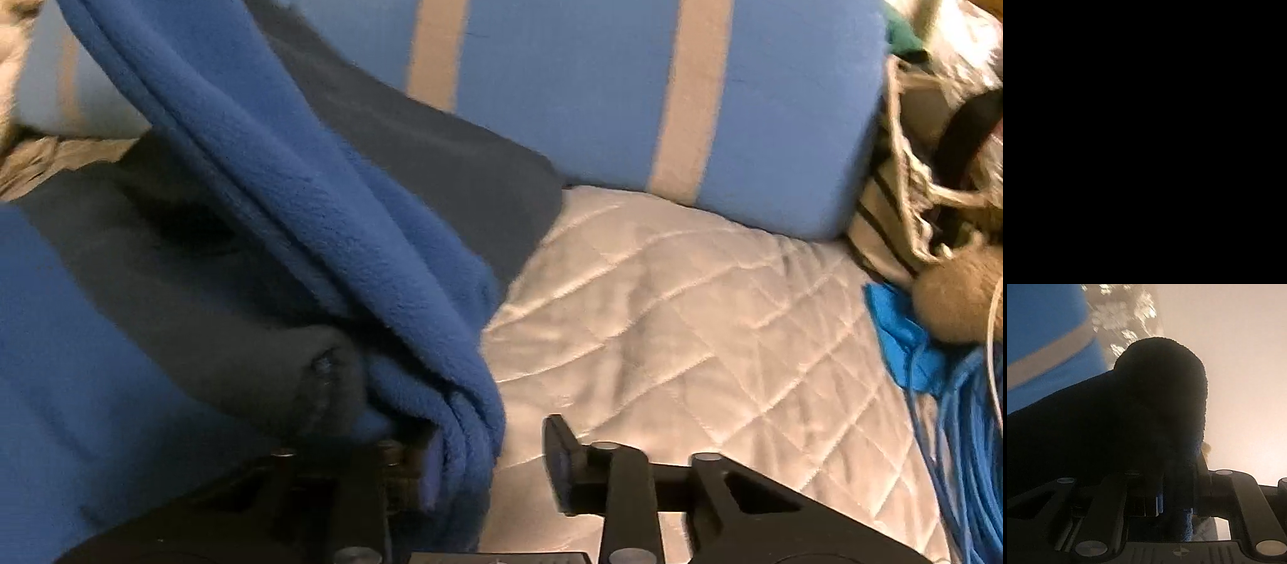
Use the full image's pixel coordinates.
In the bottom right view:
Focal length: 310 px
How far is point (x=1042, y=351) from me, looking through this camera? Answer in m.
0.477m
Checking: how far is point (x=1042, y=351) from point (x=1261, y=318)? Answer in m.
0.694m
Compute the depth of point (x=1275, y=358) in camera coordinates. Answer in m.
0.995m
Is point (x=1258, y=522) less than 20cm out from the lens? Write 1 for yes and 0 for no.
1
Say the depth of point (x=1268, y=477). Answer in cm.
156.6cm
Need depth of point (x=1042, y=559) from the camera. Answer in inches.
2.4in
